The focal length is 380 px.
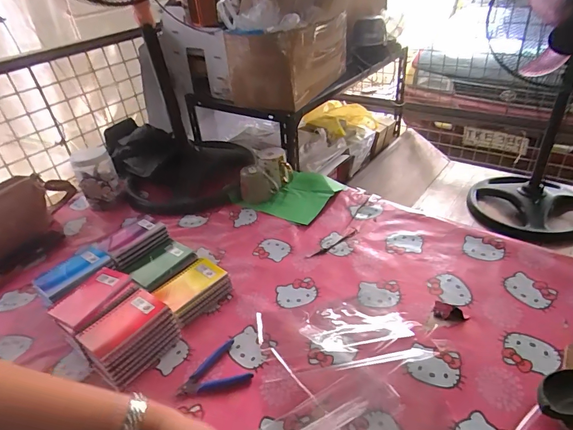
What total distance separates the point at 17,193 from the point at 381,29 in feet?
4.23

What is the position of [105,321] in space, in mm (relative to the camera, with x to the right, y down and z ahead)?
(-311, 183, 649)

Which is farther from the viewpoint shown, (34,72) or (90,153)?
(90,153)

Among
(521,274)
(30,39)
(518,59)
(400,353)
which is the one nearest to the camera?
(400,353)

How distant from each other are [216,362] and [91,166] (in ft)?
2.24

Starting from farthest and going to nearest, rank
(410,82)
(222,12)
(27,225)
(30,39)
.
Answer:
1. (410,82)
2. (30,39)
3. (222,12)
4. (27,225)

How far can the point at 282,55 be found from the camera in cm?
102.8

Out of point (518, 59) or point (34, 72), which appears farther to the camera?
point (518, 59)

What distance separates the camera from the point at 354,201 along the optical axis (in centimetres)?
98.6

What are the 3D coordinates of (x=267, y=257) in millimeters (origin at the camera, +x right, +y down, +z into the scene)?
(-43, 95, 839)

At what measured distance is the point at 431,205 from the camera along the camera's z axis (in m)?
1.51

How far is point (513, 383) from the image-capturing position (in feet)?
1.83

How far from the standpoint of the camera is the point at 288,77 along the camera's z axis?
3.265ft

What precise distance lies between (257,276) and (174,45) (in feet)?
2.85

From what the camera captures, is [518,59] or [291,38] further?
[518,59]

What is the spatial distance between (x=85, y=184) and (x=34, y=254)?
0.709ft

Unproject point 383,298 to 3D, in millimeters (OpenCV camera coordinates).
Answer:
(183, 158, 719)

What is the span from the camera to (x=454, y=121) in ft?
5.63

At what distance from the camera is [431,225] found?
872mm

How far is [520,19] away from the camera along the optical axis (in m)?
1.41

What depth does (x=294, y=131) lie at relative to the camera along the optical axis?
1.12 metres

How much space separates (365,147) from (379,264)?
2.610ft

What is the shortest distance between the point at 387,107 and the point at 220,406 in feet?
5.16
